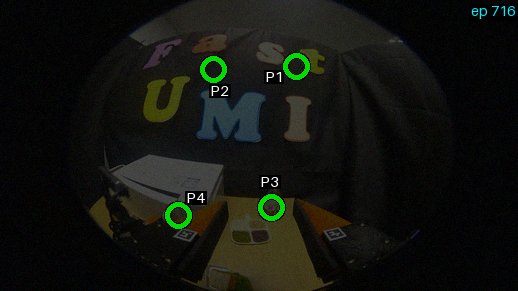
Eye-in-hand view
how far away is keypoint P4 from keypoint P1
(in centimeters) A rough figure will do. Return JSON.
{"estimate_cm": 99}

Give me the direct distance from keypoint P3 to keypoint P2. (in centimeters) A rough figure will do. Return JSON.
{"estimate_cm": 85}

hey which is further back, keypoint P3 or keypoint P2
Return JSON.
{"estimate": "keypoint P2"}

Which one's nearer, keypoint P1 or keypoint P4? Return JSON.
{"estimate": "keypoint P4"}

